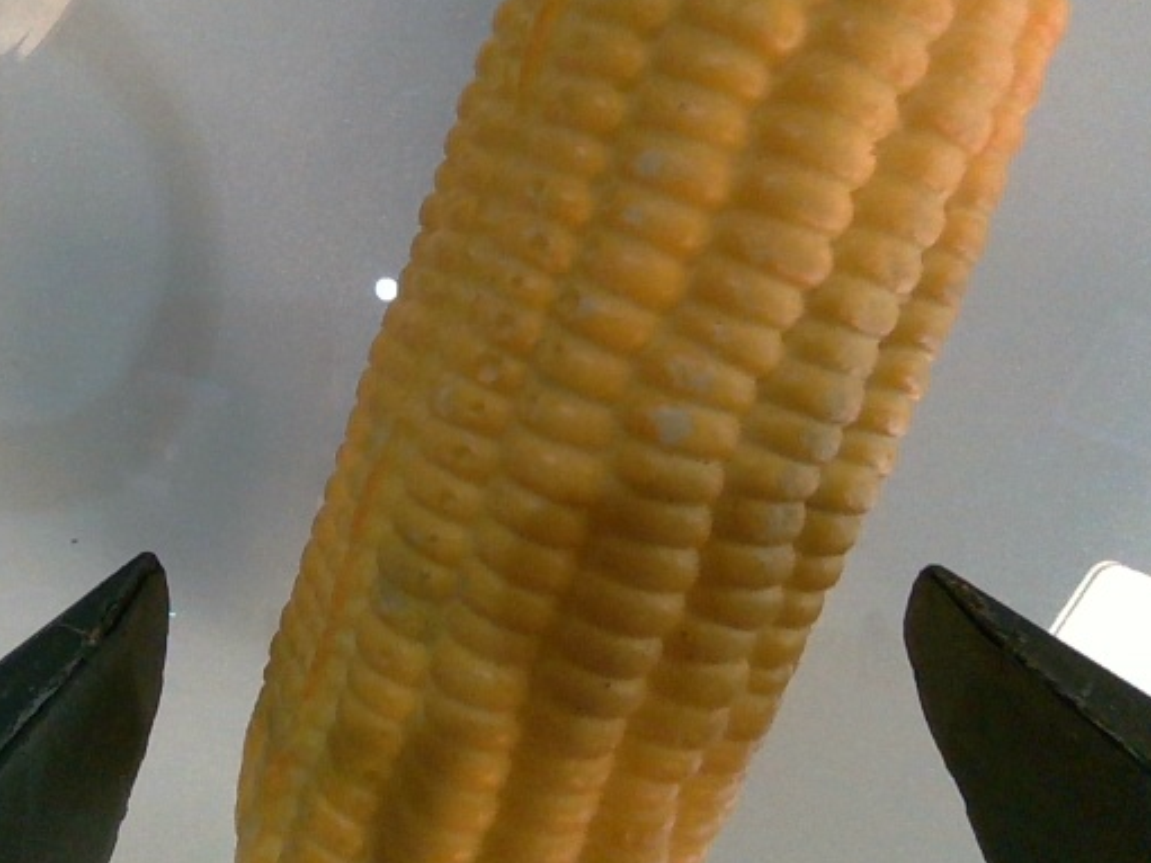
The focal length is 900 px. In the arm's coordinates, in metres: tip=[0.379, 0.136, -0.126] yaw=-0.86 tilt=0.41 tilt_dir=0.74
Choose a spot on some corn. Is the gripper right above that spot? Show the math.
Corn: pixel (643, 406)
Spot straight below the gripper: (532, 592)
Gap right in the picture ≈ 0.005 m
Gap up in the picture ≈ 0.025 m
Picture right, in the arm's axes = (cos(yaw), sin(yaw)) = (cos(-0.86), sin(-0.86)) = (0.652, -0.758)
Picture up, in the arm's axes = (-sin(yaw), cos(yaw)) = (0.758, 0.652)
Move = gap right × picture right + gap up × picture up = 0.005 × (0.652, -0.758) + 0.025 × (0.758, 0.652) = (0.022, 0.013) m
Goal = tip + move = (0.379, 0.136) + (0.022, 0.013) = (0.401, 0.149) m
Length of the move = √(0.022² + 0.013²) = 0.026 m
Lined up (within 0.02 m)? 0.026 ≥ 0.02, so no
